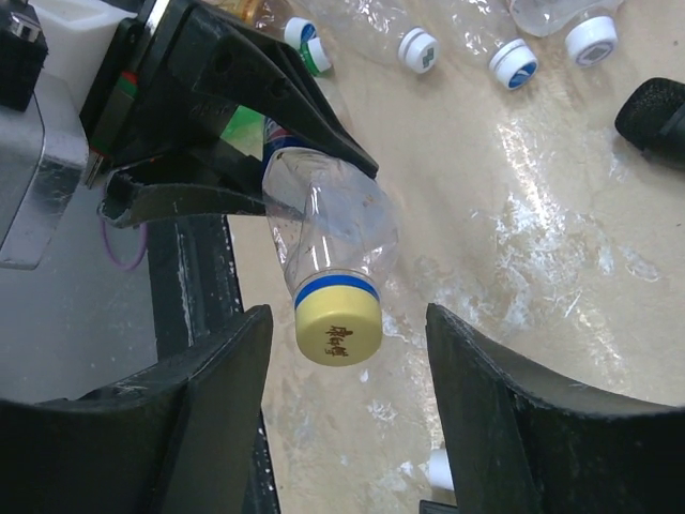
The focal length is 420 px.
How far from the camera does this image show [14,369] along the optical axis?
0.540 m

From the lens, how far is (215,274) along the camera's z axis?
17.16 inches

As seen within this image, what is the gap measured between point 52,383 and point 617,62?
66.5 centimetres

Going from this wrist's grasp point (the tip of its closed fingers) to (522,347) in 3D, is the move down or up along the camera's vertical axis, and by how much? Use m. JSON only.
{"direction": "down", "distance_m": 0.044}

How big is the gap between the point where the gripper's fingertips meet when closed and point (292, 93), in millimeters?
91

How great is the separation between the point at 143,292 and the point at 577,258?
1.415ft

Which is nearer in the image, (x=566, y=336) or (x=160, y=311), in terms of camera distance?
(x=566, y=336)

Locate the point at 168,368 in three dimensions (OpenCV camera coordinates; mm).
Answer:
(-39, 22, 89)

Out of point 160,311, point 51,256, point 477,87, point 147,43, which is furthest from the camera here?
point 51,256

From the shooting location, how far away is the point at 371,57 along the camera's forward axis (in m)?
0.404

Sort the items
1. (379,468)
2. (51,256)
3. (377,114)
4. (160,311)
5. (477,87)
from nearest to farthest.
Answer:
(379,468) < (477,87) < (377,114) < (160,311) < (51,256)

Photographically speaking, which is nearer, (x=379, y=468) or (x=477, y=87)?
(x=379, y=468)

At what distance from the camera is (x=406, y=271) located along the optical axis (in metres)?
0.357

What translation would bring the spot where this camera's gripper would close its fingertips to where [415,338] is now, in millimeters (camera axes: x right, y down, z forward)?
(54, 43, 193)

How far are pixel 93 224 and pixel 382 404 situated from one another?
432 mm

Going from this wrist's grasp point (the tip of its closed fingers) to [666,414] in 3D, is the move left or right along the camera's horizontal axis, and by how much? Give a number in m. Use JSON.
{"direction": "right", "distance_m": 0.032}

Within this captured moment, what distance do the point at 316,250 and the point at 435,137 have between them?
0.255 m

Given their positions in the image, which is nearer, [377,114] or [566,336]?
[566,336]

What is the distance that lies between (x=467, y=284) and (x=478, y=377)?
0.255m

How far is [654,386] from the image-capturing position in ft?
0.893

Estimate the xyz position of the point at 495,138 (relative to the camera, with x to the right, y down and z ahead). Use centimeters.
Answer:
(11.9, -10.3, 34.7)

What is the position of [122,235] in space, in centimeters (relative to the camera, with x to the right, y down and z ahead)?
(-27.5, -3.4, 50.4)

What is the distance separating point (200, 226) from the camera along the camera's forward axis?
0.457 meters

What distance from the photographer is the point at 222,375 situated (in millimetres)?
92

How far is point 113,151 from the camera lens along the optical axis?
0.144m

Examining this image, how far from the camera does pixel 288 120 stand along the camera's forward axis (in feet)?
0.579

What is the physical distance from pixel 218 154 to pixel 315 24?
30.9cm
